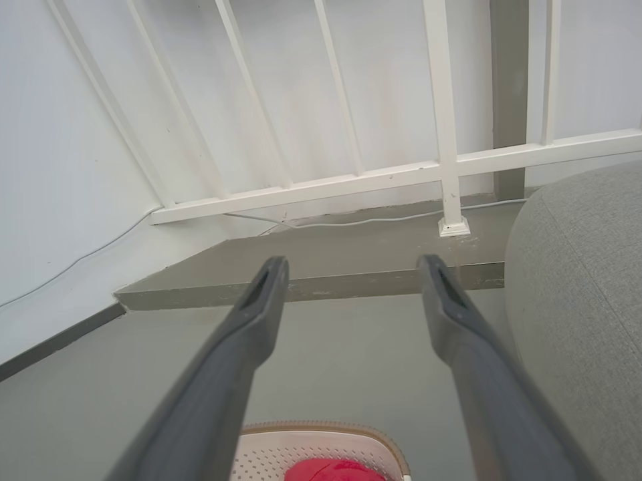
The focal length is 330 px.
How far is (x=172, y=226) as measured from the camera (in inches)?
40.38

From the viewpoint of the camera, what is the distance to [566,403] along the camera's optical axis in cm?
26.3

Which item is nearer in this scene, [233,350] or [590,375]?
[233,350]

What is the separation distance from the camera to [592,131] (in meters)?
0.752

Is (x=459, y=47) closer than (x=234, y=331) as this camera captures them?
No

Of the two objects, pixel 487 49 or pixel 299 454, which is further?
pixel 487 49

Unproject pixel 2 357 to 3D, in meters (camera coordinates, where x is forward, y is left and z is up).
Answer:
(0.919, 0.880, -0.324)

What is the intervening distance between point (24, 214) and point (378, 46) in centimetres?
98.2

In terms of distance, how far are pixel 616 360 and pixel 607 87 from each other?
2.561 ft

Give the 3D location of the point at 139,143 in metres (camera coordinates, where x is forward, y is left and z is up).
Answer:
(0.867, 0.467, 0.249)

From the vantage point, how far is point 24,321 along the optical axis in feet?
3.012

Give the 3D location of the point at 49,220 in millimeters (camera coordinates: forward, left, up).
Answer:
(869, 700, 51)

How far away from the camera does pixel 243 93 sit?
0.962 m

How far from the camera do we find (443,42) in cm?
57.5

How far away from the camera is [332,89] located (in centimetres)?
89.7

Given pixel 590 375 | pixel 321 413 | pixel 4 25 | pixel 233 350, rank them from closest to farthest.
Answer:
1. pixel 233 350
2. pixel 590 375
3. pixel 321 413
4. pixel 4 25

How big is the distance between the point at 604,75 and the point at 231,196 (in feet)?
3.080

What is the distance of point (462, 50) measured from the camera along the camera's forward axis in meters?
0.775

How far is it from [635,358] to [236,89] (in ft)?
3.366

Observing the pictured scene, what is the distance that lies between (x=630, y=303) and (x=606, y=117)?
0.748 metres

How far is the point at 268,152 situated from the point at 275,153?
28.1cm

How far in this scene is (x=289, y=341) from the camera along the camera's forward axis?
28.91 inches

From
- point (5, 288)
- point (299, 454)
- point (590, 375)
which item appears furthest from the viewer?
point (5, 288)
